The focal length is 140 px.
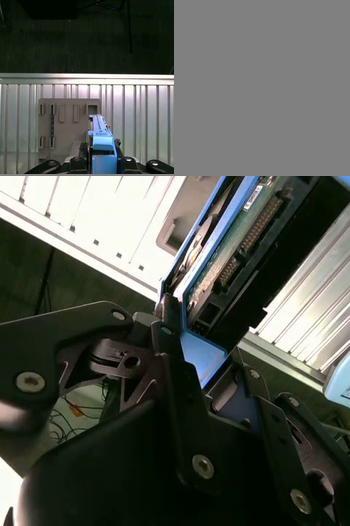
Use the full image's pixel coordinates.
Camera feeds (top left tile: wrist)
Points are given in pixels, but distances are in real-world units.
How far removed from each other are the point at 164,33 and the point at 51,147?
1.40 metres

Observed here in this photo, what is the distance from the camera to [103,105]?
1.598ft

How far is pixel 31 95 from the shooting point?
48.9 cm

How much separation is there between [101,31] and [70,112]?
1057 mm

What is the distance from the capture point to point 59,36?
52.44 inches

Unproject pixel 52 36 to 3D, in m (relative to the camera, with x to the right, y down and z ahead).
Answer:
(-0.321, -0.469, 1.333)

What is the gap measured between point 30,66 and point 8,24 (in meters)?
0.44

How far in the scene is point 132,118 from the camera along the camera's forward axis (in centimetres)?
48.4

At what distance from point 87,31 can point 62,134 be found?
1096 mm

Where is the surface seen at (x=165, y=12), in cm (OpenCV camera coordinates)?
(74.6, -70.9, 134.3)

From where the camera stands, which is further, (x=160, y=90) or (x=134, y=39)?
(x=134, y=39)

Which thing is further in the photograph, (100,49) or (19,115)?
(100,49)

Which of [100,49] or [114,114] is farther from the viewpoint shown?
[100,49]

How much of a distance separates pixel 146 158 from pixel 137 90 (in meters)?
0.23

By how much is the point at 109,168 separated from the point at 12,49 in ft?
4.79

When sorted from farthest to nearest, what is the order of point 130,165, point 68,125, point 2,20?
1. point 2,20
2. point 68,125
3. point 130,165

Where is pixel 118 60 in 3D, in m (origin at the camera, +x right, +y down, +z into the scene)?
(0.291, -0.244, 1.314)

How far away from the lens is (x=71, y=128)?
474 mm

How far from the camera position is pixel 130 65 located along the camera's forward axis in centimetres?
131.1

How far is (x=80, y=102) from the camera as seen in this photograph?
0.48 meters

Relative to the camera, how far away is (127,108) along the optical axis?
1.594 ft

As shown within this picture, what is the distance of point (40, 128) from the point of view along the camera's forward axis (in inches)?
18.76

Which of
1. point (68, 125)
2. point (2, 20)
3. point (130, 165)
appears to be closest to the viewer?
point (130, 165)
